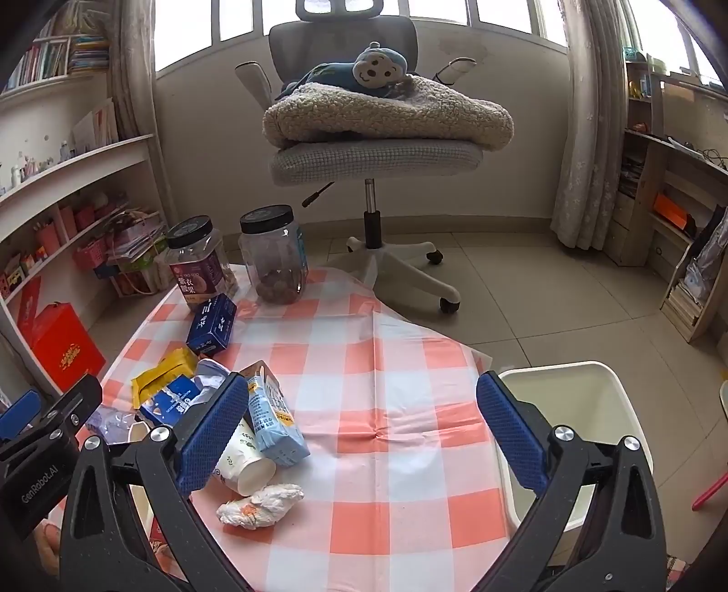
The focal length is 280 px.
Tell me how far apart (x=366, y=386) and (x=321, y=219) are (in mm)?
1132

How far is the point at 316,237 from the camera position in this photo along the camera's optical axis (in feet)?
4.496

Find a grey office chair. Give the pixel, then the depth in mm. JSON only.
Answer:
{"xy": [373, 155], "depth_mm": 469}

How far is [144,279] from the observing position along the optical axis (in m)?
1.064

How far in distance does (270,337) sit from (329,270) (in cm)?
22.0

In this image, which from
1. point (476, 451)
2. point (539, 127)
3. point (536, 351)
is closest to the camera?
point (476, 451)

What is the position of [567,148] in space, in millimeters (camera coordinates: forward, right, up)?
(919, 956, 701)

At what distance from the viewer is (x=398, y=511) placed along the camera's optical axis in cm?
20.9

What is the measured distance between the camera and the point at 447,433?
0.900ft

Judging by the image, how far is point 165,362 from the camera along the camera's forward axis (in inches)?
14.04

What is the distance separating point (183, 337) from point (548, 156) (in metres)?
1.650

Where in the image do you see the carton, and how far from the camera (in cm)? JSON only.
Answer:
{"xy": [273, 419], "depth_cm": 24.5}

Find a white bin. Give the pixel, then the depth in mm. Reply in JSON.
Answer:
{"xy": [569, 410], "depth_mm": 342}

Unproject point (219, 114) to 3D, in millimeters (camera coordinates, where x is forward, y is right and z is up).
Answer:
(972, -671, 855)

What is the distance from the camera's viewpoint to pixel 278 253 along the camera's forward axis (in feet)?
1.453

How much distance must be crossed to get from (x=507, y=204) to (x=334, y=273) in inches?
44.83

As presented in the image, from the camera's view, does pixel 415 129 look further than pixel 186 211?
No

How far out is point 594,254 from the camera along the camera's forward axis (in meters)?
1.105

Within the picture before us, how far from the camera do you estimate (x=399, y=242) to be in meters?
1.285

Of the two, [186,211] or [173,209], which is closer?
[173,209]
